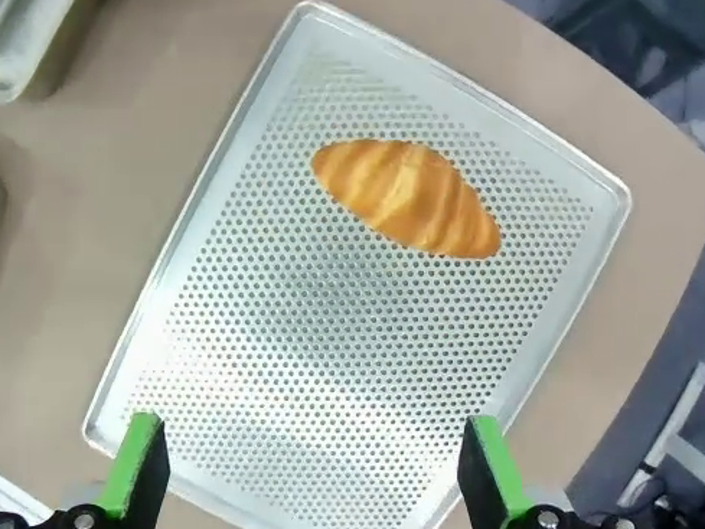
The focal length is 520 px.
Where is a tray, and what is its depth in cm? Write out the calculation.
Pixel: (286, 398)
Opposite edges: (181, 210), (526, 397)
Size in pixels = sqrt((526 - 181)^2 + (397 - 210)^2) = 392 px
Physical size ≈ 30.8 cm
Depth = focal length * physical size / size in pixels = 520 * 30.8 / 392 = 40.9 cm
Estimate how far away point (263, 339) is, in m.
0.402
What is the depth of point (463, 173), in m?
0.381
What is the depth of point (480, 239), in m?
0.354
